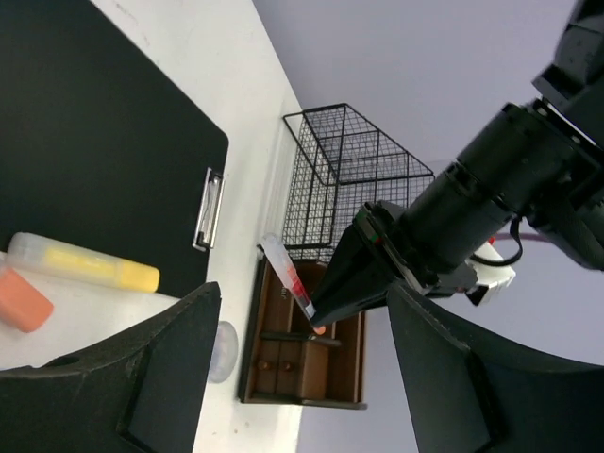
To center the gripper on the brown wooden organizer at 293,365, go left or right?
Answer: left
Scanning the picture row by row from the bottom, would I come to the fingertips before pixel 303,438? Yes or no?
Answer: no
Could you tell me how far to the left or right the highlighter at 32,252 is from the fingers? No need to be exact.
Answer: left 18 centimeters
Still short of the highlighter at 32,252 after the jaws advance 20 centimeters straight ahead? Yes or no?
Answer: no
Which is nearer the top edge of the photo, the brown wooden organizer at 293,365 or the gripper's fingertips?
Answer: the gripper's fingertips
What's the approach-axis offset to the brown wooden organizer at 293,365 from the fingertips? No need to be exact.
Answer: 10 centimeters
